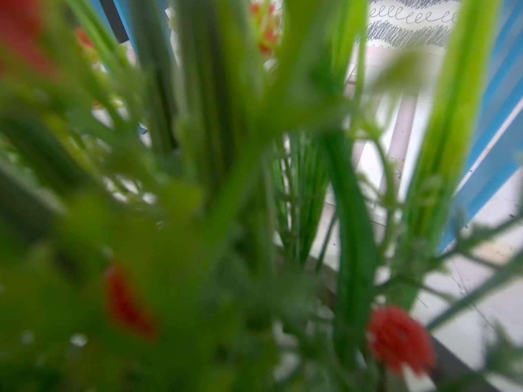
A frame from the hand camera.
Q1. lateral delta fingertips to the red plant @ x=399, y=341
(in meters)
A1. 0.047 m right

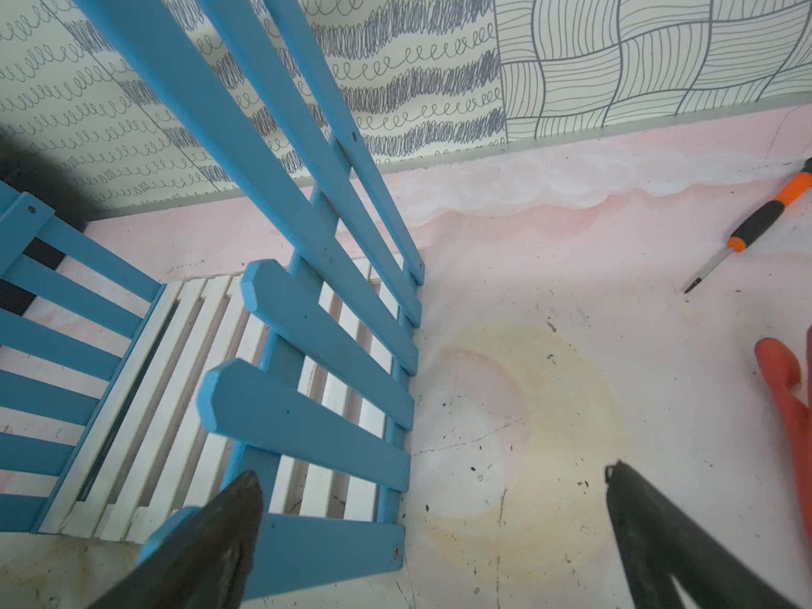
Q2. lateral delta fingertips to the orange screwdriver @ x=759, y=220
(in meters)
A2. 0.230 m right

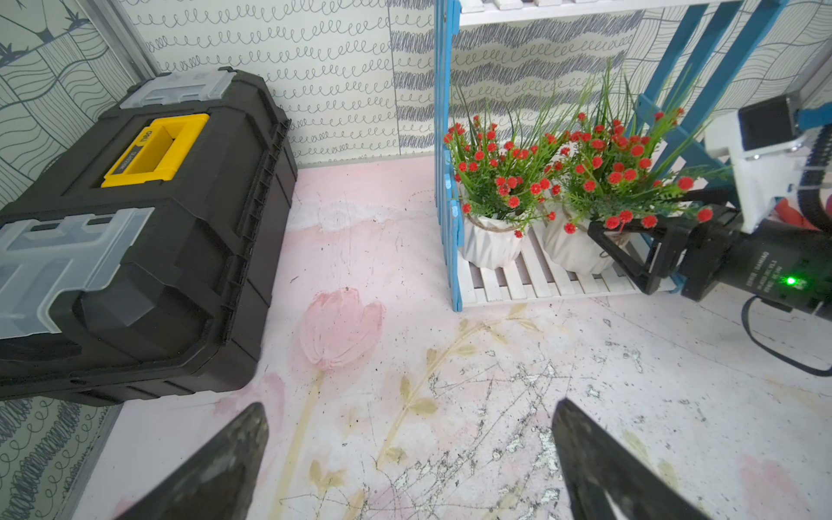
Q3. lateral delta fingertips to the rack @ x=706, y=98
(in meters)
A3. 0.322 m right

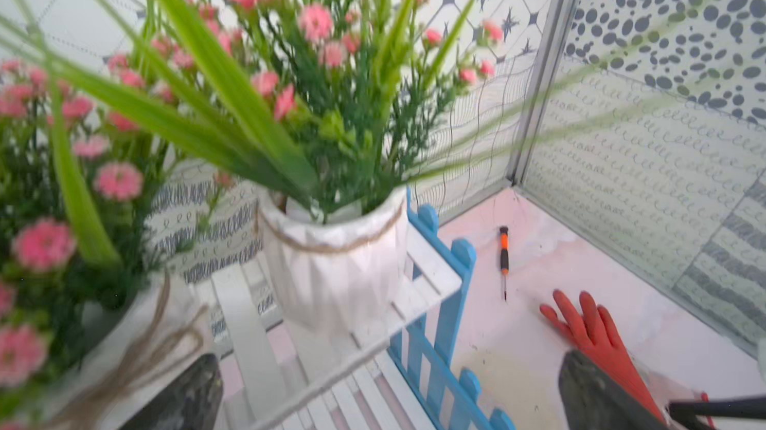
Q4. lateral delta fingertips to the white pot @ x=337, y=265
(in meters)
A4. 0.027 m left

